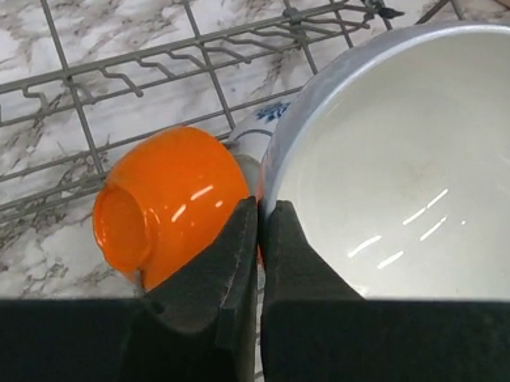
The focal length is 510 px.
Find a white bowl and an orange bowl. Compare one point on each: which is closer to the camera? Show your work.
White bowl: pixel (445, 164), depth ≈ 19.3 cm
Orange bowl: pixel (165, 200), depth ≈ 29.9 cm
Compare the depths: 19.3 < 29.9
Answer: white bowl
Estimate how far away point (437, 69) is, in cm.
16.3
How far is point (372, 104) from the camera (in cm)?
17.3
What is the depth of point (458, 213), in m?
0.20
